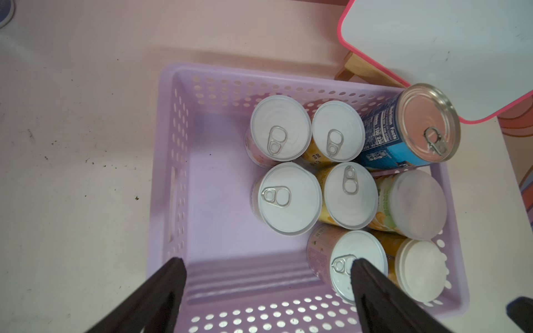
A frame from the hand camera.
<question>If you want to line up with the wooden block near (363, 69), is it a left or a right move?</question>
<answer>Pretty sure it's right.</answer>
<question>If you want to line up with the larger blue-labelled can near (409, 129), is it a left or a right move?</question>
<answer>Pretty sure it's right.</answer>
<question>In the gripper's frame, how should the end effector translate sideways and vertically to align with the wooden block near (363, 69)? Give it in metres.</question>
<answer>You'd move 0.140 m right and 0.081 m up.</answer>
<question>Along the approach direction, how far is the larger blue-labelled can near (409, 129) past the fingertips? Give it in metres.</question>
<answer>0.129 m more.</answer>
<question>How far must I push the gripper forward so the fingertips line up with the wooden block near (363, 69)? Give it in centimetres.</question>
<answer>23.7 cm along the approach axis.</answer>
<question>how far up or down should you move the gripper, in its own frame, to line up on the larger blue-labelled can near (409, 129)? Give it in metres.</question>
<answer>You'd move 0.029 m up.</answer>
